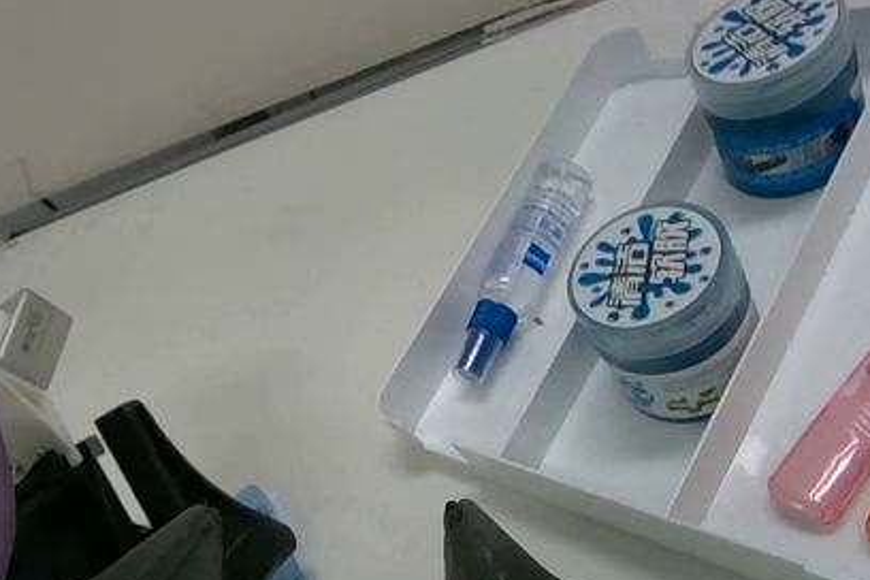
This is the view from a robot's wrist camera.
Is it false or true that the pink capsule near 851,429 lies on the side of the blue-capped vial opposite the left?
true
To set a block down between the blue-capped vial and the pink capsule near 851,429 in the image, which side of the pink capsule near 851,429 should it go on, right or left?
left
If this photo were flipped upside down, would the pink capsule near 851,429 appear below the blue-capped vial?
no
